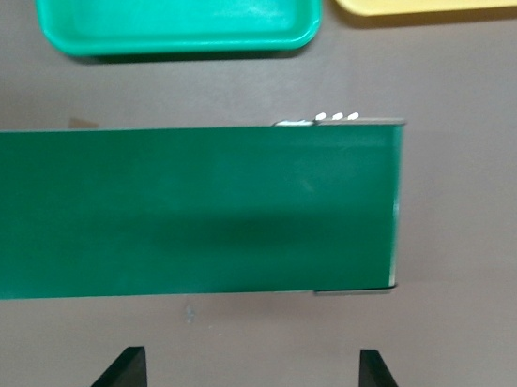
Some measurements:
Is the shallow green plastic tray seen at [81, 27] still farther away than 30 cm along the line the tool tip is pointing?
no
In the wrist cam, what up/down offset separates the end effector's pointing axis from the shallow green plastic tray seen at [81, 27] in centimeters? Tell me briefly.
Target offset 22.8 cm up.
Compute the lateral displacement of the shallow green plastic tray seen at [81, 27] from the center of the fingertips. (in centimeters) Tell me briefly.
Around 17.8 cm left.
